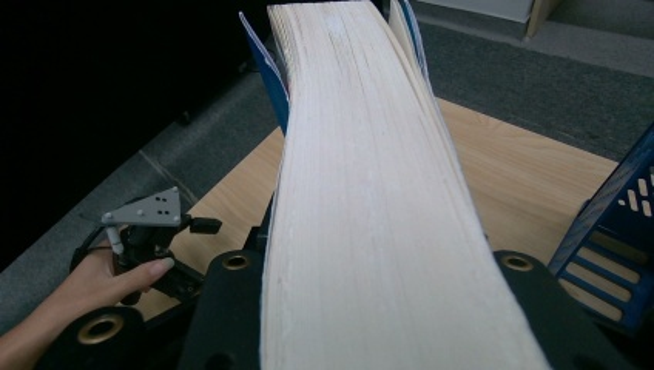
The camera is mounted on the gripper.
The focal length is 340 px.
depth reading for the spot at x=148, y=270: 1.2 feet
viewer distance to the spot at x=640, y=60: 3.9 feet
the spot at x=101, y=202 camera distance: 4.9 feet
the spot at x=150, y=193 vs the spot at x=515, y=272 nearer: the spot at x=515, y=272
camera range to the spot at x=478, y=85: 4.3 feet
